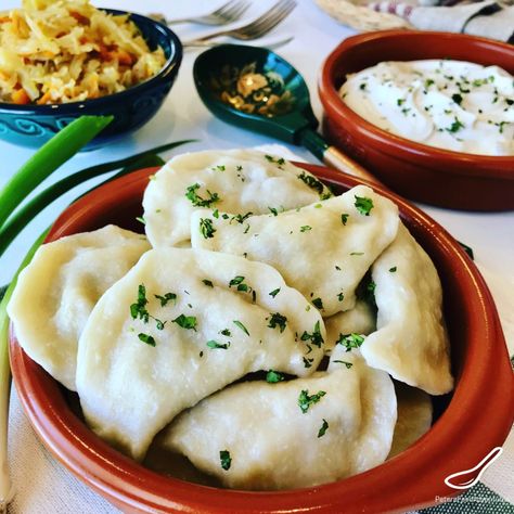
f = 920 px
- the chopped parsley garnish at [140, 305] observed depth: 28.9 cm
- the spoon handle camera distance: 45.8 cm
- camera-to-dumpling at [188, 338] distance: 28.9 cm
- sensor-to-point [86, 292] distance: 30.7 cm
